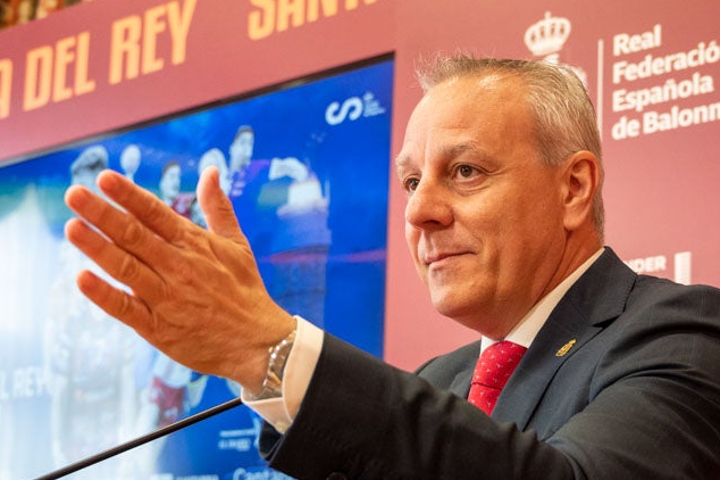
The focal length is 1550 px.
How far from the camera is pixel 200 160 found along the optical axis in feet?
12.6

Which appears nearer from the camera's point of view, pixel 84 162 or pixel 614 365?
pixel 614 365

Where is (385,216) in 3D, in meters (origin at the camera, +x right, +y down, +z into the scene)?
(0.05, -0.05, 3.35)

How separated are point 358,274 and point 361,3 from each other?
65 centimetres

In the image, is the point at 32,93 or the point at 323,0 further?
the point at 32,93

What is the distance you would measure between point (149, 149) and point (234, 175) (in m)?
0.35

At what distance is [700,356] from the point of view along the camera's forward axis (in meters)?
1.53

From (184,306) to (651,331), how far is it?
0.57 meters

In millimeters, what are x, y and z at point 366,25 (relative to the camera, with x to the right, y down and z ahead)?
(13, -485, 3551)

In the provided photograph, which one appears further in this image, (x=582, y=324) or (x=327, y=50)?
(x=327, y=50)

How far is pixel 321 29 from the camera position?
365cm

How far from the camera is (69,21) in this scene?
14.4 feet

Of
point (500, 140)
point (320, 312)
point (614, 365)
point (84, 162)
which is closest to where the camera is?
point (614, 365)

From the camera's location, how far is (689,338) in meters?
1.56

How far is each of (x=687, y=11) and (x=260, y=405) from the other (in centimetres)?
188

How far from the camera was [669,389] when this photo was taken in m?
1.48

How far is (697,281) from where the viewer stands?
281cm

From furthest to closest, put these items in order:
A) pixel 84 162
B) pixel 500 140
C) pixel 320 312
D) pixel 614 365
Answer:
1. pixel 84 162
2. pixel 320 312
3. pixel 500 140
4. pixel 614 365

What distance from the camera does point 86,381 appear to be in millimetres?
3987

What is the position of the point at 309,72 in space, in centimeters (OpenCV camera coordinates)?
(-12, -39, 365)

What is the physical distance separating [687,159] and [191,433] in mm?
1464

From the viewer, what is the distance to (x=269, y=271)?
141 inches

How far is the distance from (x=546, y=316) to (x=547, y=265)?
0.07 meters
